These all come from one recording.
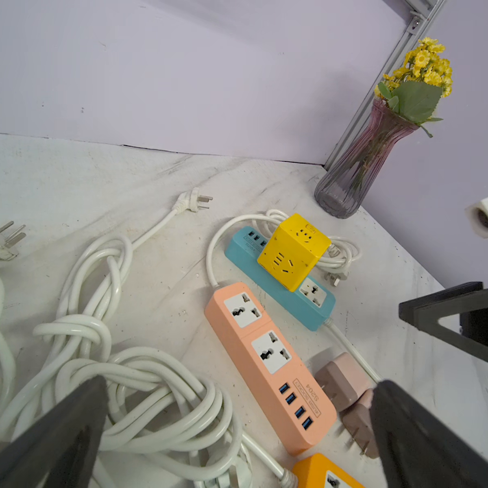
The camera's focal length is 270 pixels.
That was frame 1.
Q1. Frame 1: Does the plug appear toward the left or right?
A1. Right

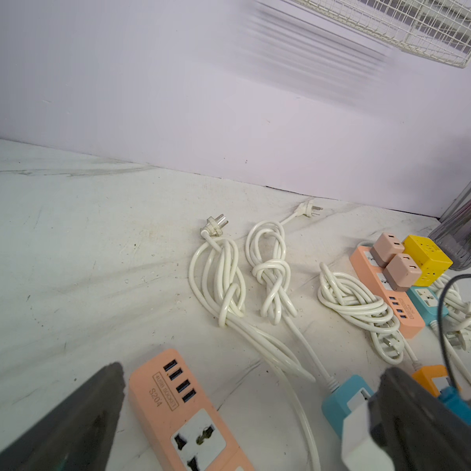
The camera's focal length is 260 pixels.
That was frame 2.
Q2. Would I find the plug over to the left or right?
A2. Right

